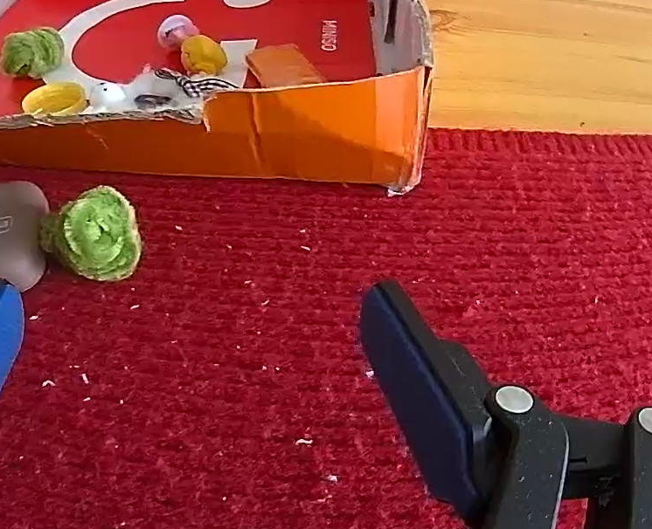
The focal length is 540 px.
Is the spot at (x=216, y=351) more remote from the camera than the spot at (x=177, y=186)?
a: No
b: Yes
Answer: a: No
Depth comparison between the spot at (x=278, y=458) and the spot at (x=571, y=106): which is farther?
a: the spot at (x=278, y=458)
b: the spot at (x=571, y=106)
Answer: b: the spot at (x=571, y=106)
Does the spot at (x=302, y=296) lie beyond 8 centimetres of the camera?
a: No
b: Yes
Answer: b: Yes
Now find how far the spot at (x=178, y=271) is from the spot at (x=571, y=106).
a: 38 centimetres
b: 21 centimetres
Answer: b: 21 centimetres
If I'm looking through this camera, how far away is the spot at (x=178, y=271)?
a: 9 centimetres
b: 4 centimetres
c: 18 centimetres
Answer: c: 18 centimetres
